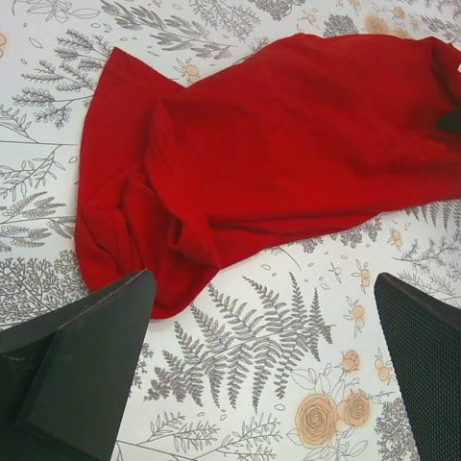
in the photo, does the red cloth at [312, 138] have to go down or up to get to the floral cloth at [235, 386]?
down

which direction does the floral cloth at [235, 386] need to be dragged to reach the red cloth at [312, 138], right or left?
right

Would the fingertips undershoot the level of the red cloth at [312, 138] were the gripper moved 40 centimetres forward along its axis? (yes/no)
no

